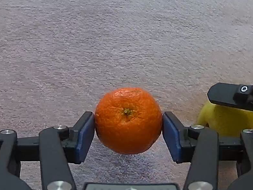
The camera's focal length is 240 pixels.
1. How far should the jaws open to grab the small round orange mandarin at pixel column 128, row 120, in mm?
40 millimetres.
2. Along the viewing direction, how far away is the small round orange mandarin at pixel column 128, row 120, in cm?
13.3 centimetres.
